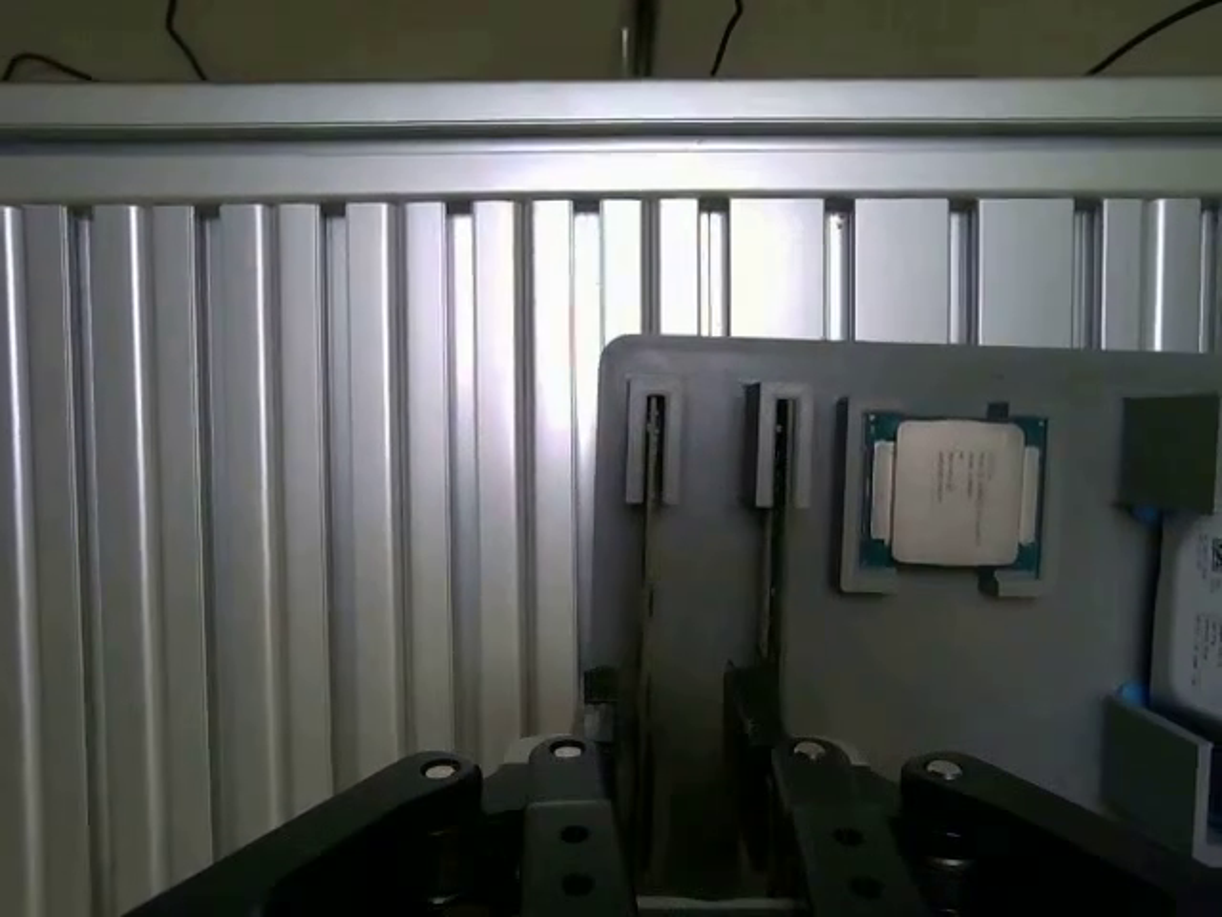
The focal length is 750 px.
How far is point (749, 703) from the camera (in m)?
0.132
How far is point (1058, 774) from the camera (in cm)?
23.4
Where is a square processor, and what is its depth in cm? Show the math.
Position in the image: (951, 495)
Opposite edges: (865, 489), (1040, 495)
Size in the image = √((1040 − 865)² + (495 − 489)²) = 175 px
Real size ≈ 5.2 cm
Distance = focal length × real size ÷ size in the image = 750 × 5.2 ÷ 175 = 22.3 cm
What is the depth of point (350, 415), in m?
0.240
